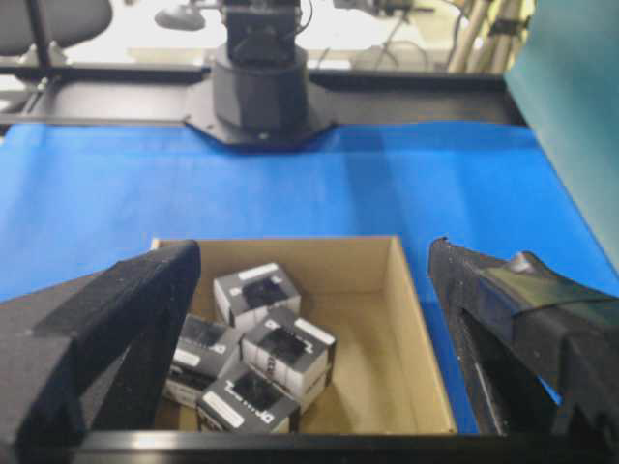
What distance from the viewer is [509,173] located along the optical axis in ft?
2.627

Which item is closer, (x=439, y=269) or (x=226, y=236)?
(x=439, y=269)

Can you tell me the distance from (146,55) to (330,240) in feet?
2.713

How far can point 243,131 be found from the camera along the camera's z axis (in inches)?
32.30

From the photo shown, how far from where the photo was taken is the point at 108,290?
110 mm

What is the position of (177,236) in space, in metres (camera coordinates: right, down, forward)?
(-0.136, -0.005, 0.664)

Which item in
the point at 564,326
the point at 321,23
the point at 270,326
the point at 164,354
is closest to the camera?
the point at 564,326

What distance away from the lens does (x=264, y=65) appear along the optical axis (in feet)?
2.656

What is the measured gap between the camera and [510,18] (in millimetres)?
1131

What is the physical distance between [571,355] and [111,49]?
1.279 m

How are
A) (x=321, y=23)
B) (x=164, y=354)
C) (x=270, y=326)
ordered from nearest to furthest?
(x=164, y=354), (x=270, y=326), (x=321, y=23)

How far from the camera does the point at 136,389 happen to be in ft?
0.402

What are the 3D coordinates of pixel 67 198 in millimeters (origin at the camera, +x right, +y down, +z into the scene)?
(-269, -47, 706)

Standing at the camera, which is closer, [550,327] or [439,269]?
[550,327]

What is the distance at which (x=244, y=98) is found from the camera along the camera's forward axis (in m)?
0.810

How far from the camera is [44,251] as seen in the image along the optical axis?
0.634 m

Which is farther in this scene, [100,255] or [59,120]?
[59,120]

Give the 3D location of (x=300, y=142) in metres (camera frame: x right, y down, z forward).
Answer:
(-0.008, -0.128, 0.820)

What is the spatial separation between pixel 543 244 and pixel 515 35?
0.600 m

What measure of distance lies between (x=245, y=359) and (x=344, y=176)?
34.4 cm

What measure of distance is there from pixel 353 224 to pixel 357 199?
0.160ft

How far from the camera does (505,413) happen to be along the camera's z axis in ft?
0.388

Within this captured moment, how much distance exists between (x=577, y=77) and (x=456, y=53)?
463 mm
